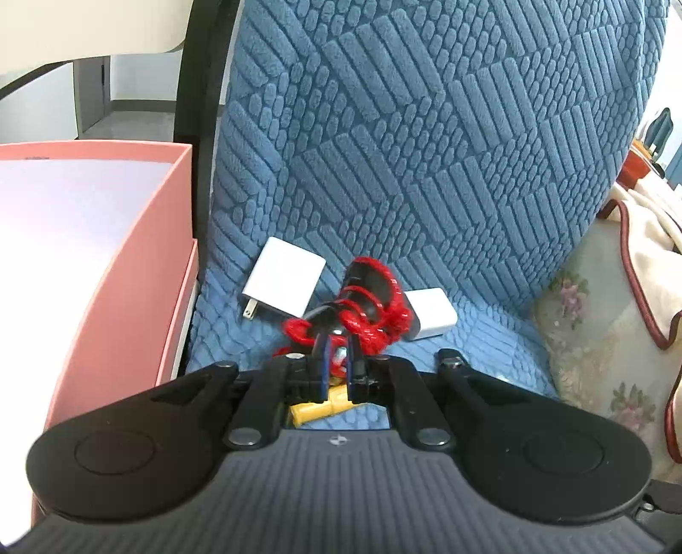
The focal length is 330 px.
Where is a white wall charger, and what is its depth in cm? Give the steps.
Pixel: (282, 279)
Endpoints: (250, 273), (310, 298)
Apparent size = sqrt((310 - 250)^2 + (298 - 273)^2) = 65 px
True size ≈ 4.9 cm
Distance from the camera = focal length * true size / apparent size = 330 * 4.9 / 65 = 24.9 cm
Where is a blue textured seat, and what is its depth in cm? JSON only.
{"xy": [451, 141], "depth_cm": 20.9}
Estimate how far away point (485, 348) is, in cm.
29.1
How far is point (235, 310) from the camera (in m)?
0.24
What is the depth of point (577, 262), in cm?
28.7
